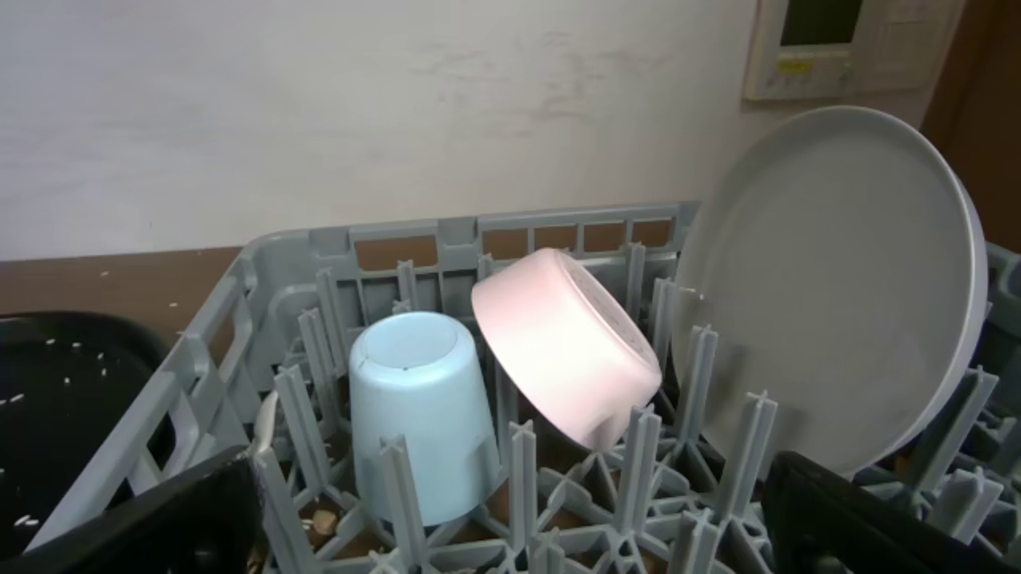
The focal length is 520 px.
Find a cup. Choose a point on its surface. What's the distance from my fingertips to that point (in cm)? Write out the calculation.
Where the fingertips would meet: pixel (504, 475), depth ≈ 9.5 cm
Cup: pixel (425, 416), depth ≈ 23.2 cm
Forward = object depth - fingertip depth = 23.2 - 9.5 = 13.7 cm
Right of the fingertips ≈ -3.6 cm
Down from the fingertips ≈ 2.4 cm
Straight-line distance = √(forward² + right² + down²) = √(13.7² + (-3.6)² + 2.4²) = 14.4 cm
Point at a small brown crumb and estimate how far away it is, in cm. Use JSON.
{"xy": [324, 522], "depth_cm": 27.7}
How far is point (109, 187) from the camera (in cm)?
57.3
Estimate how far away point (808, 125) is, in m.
0.28
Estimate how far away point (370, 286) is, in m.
0.42
